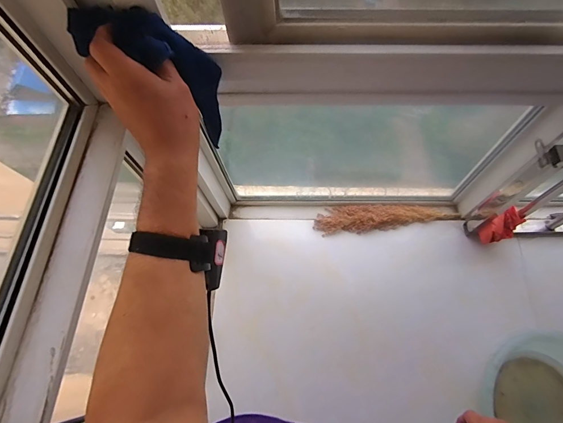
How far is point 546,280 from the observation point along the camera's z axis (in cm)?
82.5

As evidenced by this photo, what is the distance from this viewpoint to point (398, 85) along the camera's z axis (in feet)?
1.484

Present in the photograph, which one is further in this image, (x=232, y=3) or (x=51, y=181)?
(x=51, y=181)

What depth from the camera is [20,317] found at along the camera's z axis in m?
0.359

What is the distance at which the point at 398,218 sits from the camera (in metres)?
0.864

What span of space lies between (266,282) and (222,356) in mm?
193

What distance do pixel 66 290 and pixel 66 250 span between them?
4.6 cm

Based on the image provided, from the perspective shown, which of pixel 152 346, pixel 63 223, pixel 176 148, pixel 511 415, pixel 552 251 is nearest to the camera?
pixel 152 346

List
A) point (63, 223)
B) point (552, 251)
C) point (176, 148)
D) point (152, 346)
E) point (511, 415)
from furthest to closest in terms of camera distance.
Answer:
point (552, 251) → point (511, 415) → point (63, 223) → point (176, 148) → point (152, 346)

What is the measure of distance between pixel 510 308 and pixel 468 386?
243 millimetres

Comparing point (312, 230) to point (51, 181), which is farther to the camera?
point (312, 230)

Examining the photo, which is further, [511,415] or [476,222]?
[476,222]

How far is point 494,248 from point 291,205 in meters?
0.562

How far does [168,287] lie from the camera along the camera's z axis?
0.294 metres

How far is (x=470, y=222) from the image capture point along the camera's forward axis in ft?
2.835

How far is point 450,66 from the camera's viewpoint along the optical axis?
415 mm

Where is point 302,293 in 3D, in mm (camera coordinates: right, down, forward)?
(57, 206, 826)

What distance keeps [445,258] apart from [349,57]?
62.2cm

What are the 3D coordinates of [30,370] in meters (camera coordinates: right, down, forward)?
(-0.248, 0.158, 0.349)

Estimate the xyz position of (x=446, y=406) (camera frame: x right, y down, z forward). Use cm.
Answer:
(35.5, 41.6, 67.1)

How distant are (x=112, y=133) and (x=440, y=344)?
0.761 meters

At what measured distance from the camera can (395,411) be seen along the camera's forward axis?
0.700 metres

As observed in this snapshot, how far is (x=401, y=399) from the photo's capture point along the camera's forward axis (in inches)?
27.81
